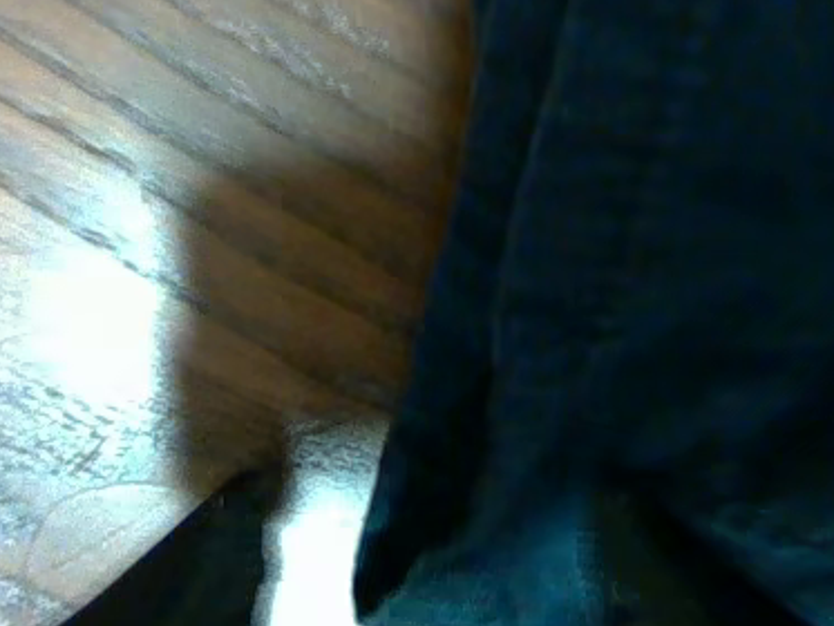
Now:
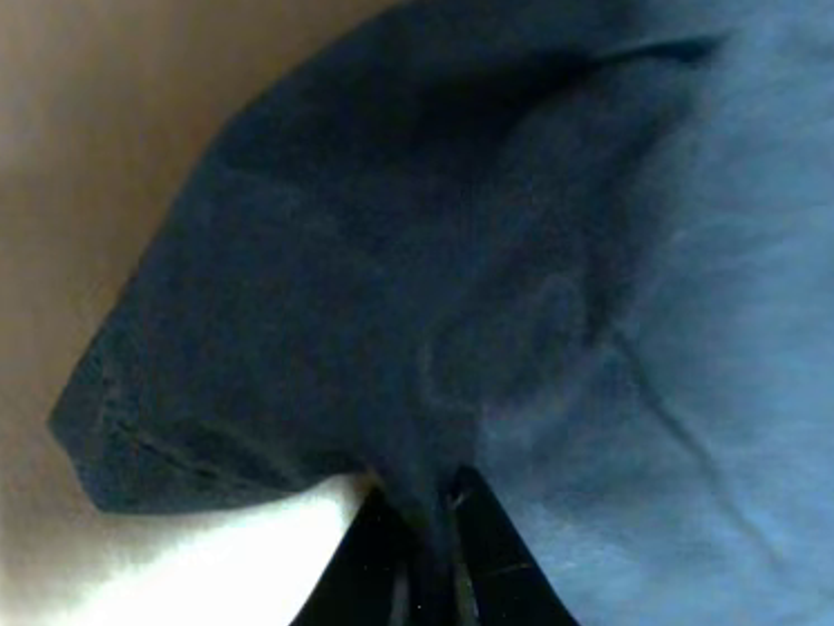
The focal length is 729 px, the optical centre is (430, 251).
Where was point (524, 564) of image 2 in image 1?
on the gripper
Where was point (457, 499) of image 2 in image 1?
on the gripper
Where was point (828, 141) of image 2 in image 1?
out of view
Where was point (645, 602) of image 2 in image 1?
out of view
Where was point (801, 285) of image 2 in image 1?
out of view
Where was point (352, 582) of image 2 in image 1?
on the gripper
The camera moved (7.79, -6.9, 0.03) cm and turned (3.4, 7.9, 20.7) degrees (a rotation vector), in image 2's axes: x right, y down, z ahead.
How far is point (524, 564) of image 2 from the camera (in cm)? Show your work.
In image 1: it moves with the camera, so can't triangulate
Depth ≈ 6.7 cm
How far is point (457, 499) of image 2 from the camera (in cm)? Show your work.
In image 1: it moves with the camera, so can't triangulate
Depth ≈ 8.2 cm
